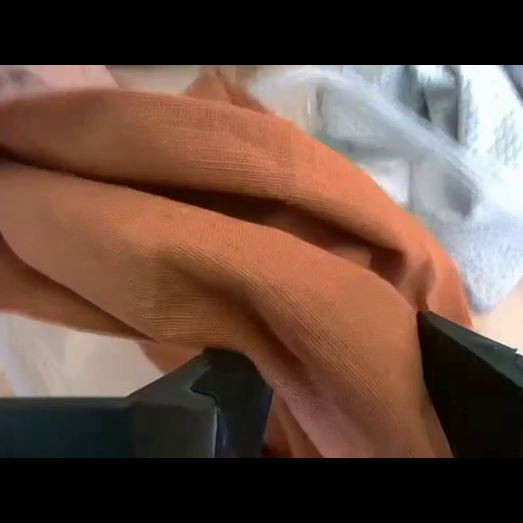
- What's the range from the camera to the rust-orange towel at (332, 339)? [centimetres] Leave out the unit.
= 7.8
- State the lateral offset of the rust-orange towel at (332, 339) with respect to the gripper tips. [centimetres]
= left 0.6
